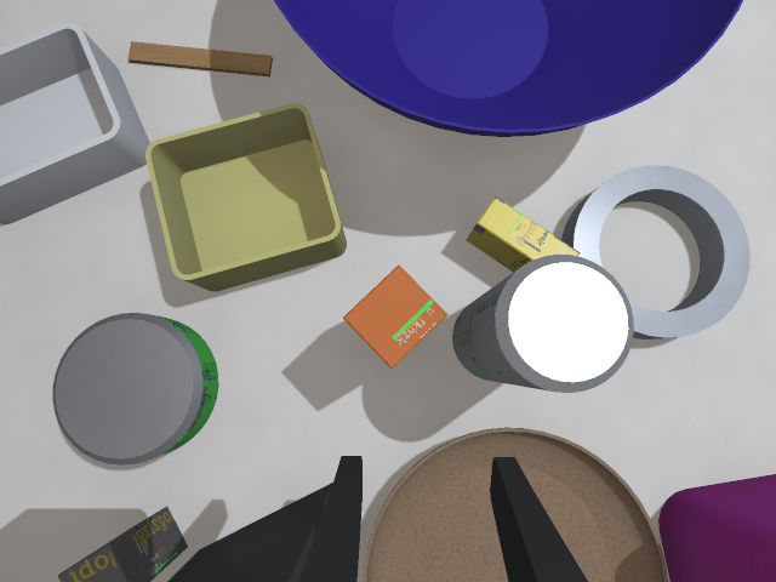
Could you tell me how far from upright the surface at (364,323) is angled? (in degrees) 90°
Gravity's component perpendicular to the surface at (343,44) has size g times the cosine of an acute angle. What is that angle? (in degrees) 53°
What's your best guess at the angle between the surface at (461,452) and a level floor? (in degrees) 31°
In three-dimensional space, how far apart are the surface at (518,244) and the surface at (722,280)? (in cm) 12.9 centimeters
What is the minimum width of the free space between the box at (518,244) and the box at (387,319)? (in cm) 5.8 centimeters
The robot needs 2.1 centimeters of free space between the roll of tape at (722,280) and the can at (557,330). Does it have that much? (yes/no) yes
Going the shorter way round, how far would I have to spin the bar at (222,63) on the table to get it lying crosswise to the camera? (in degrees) 6°
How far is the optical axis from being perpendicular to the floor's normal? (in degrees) 82°
